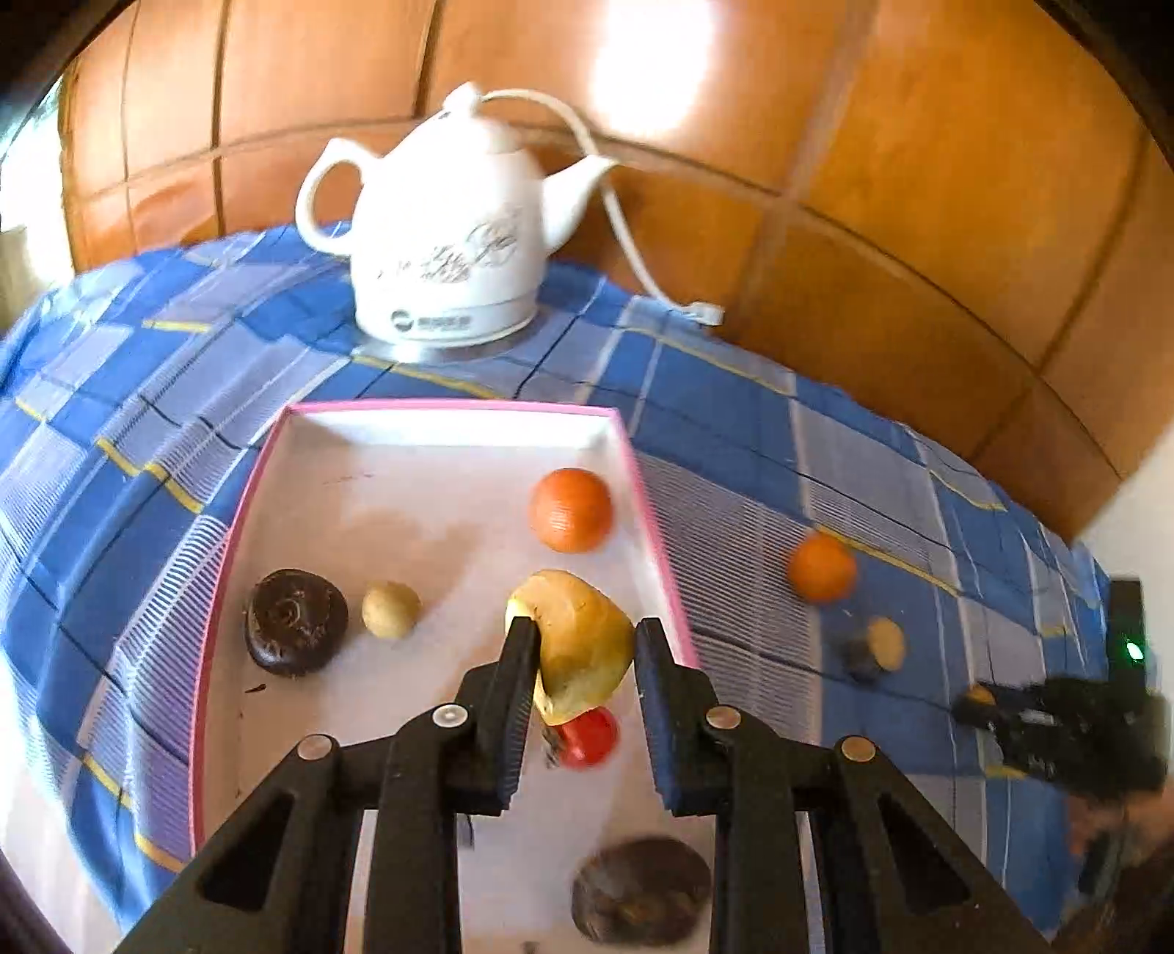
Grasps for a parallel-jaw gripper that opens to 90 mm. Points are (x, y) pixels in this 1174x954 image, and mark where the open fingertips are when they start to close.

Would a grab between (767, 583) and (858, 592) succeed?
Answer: Yes

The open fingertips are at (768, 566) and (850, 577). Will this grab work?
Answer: Yes

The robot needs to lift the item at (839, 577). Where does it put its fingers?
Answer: [[781, 537], [845, 617]]

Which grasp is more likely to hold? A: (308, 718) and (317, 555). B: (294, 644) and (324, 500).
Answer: A

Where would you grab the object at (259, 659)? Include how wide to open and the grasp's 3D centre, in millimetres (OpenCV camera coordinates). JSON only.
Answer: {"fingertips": [[266, 691], [337, 580]], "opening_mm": 59, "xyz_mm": [-117, 50, 155]}

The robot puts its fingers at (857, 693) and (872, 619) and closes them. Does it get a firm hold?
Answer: Yes

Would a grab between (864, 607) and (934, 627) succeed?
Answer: No

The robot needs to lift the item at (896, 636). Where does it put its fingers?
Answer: [[850, 617], [886, 694]]

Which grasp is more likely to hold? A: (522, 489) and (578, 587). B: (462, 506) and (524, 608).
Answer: A

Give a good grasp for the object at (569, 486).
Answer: [[507, 511], [608, 573]]

